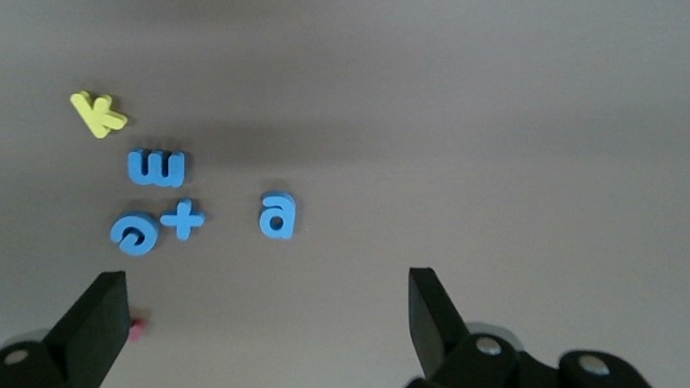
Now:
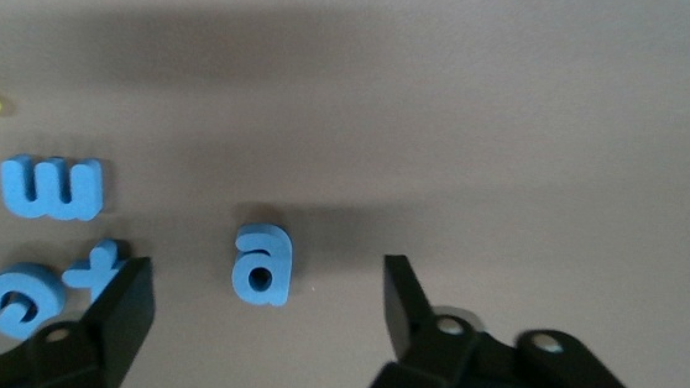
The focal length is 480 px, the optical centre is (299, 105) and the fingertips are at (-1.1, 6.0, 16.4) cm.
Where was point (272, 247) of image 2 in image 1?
[284, 205]
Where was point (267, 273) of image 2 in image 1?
[280, 220]
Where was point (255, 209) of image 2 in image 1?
[275, 181]
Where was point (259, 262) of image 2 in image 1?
[275, 213]
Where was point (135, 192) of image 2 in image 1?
[204, 171]
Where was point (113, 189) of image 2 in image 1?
[191, 169]
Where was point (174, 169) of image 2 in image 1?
[227, 159]
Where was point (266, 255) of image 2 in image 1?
[280, 209]
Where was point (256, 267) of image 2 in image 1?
[274, 216]
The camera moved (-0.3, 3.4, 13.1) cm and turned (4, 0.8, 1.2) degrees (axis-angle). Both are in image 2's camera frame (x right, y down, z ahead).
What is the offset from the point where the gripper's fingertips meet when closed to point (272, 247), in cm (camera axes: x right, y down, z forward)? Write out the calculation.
Same point in image 1: (284, 205)
Lens distortion: small
With the camera's turn undone = (284, 205) rotated by (-4, -0.8, -1.2) degrees = (279, 241)
Disparity in x = 279 - 272 = 7 px, too small to triangulate
Depth ~ 18.9 cm
Right of the camera = (x - centre x) * depth / focal length = (272 - 299) * 18.9 / 480 = -1.1 cm
Down from the camera = (y - centre y) * depth / focal length = (247 - 105) * 18.9 / 480 = 5.6 cm
From the fingertips = (right, down, depth) - fingertips = (-1.1, 5.6, 18.9) - (-1.1, 6.0, 16.4) = (0.0, -0.4, 2.5) cm
Would the fingertips close on that exact spot? no
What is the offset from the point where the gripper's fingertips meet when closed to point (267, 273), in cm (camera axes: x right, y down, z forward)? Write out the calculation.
Same point in image 1: (280, 220)
Lens distortion: small, but the point shifts too little to triangulate reliably
Depth ~ 20.0 cm
Right of the camera = (x - centre x) * depth / focal length = (267 - 299) * 20.0 / 480 = -1.3 cm
Down from the camera = (y - centre y) * depth / focal length = (273 - 105) * 20.0 / 480 = 7.0 cm
From the fingertips = (right, down, depth) - fingertips = (-1.3, 7.0, 20.0) - (-1.1, 6.0, 16.4) = (-0.2, 1.0, 3.6) cm
Would the fingertips close on that exact spot? no
